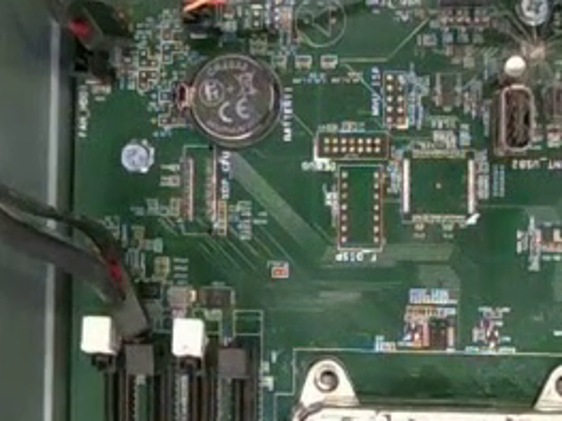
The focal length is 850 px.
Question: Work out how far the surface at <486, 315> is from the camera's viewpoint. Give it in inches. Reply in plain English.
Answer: The depth of the surface at <486, 315> is 7.8 in.

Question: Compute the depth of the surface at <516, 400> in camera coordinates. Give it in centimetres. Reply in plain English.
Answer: In this image, the depth of the surface at <516, 400> is roughly 19.7 cm.

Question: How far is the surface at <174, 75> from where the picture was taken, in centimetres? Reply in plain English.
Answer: The surface at <174, 75> sits 20.6 cm from the camera.

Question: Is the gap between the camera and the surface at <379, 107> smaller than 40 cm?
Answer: yes

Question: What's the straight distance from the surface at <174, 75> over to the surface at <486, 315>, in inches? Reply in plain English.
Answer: In the real scene, the surface at <174, 75> and the surface at <486, 315> are separated by 3.7 in, point to point.

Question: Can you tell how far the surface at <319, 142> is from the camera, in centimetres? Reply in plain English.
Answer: The surface at <319, 142> has a depth from the camera of 20.2 cm.

